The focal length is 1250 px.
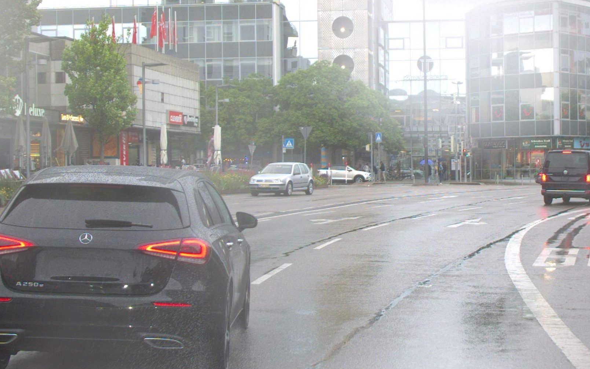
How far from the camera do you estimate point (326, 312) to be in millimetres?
12927

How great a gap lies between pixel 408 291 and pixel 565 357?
4881mm

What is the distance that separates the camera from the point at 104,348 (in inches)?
295

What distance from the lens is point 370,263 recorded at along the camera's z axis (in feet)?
61.0

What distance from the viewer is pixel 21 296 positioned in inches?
295

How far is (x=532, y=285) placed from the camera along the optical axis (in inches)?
624

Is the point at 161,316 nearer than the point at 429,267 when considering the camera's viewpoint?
Yes

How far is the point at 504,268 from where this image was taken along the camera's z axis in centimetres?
1821

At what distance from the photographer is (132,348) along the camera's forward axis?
24.7ft

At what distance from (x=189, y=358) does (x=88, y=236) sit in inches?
37.3

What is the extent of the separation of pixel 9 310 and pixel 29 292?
0.54ft

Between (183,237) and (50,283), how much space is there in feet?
2.73

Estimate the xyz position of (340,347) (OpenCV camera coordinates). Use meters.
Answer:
(0.38, 1.35, 10.46)

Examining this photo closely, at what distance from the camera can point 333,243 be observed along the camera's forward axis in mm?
23000

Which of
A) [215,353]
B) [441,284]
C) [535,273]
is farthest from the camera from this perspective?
[535,273]

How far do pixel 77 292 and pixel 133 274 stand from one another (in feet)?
1.16

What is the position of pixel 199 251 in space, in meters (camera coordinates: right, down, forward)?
(-0.58, 0.40, 7.58)

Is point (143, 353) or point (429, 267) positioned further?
point (429, 267)

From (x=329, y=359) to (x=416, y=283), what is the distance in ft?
19.9

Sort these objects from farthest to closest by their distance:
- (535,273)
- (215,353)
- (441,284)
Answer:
(535,273), (441,284), (215,353)

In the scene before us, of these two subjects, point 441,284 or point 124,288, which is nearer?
point 124,288

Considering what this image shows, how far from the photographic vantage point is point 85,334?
7438 mm

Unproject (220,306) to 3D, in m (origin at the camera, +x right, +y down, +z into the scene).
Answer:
(-0.45, 0.73, 7.59)
